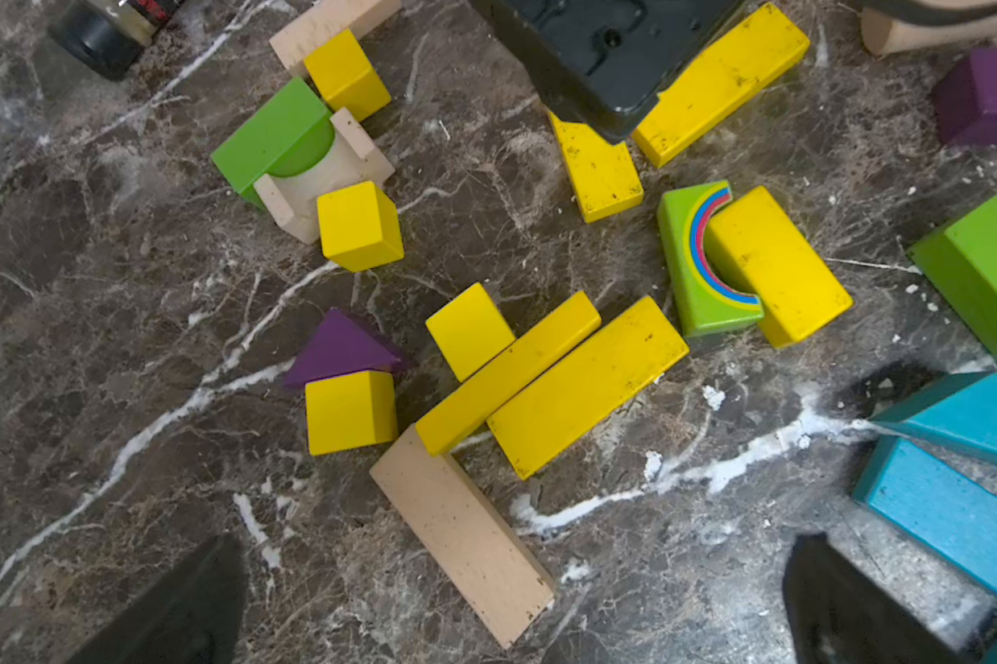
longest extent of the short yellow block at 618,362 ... 0.089 metres.
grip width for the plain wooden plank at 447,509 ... 0.032 metres.
